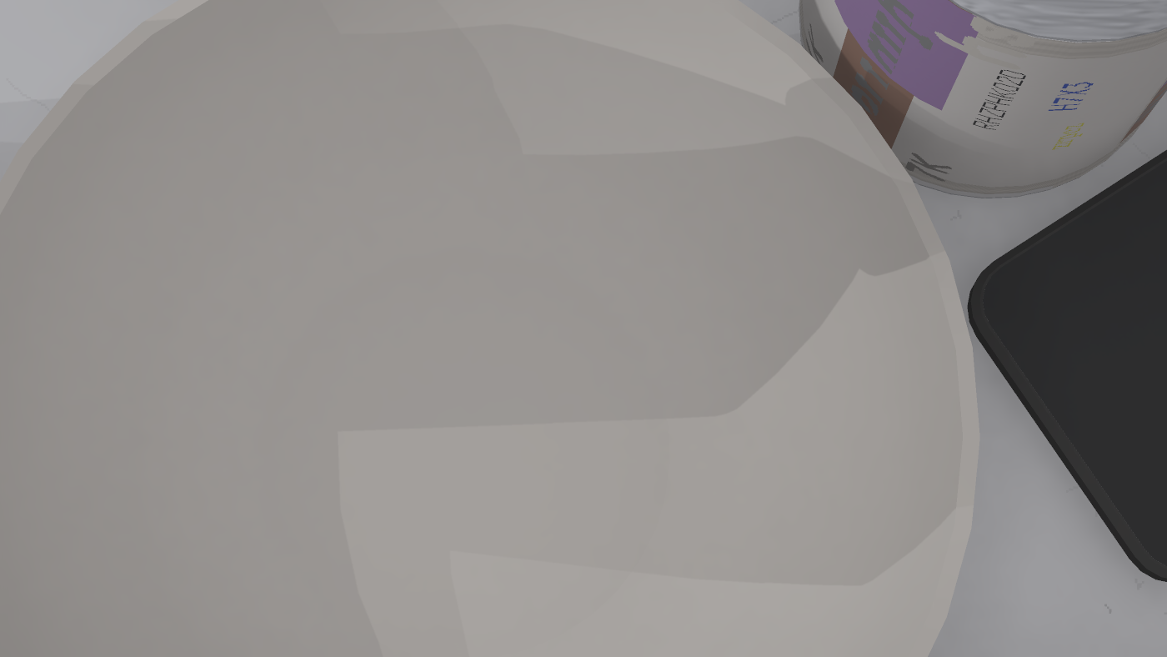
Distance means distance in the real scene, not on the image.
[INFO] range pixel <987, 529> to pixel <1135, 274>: 56mm
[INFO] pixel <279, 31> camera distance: 487mm
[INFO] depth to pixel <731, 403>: 499mm
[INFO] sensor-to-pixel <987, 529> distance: 500mm
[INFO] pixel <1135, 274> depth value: 501mm
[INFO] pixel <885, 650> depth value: 459mm
